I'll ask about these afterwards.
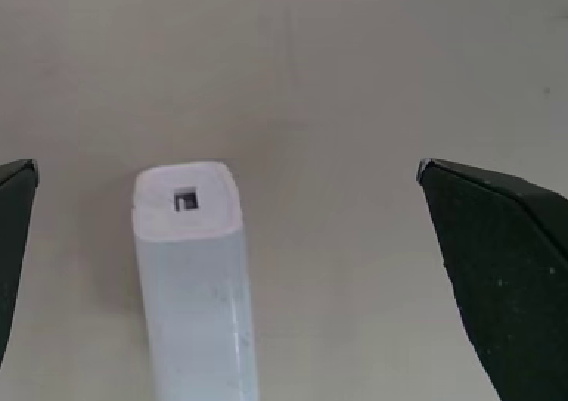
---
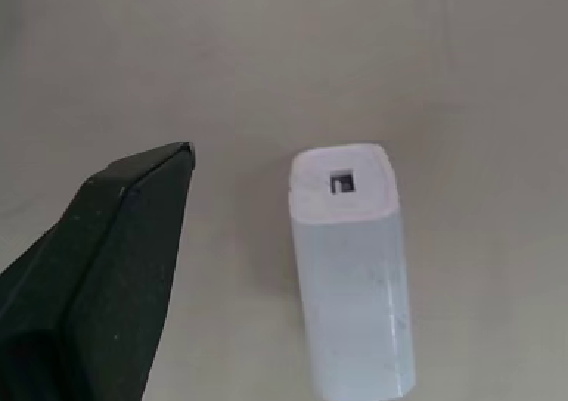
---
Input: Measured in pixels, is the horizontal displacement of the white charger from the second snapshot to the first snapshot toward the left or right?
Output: Left.
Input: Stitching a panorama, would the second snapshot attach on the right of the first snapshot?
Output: No.
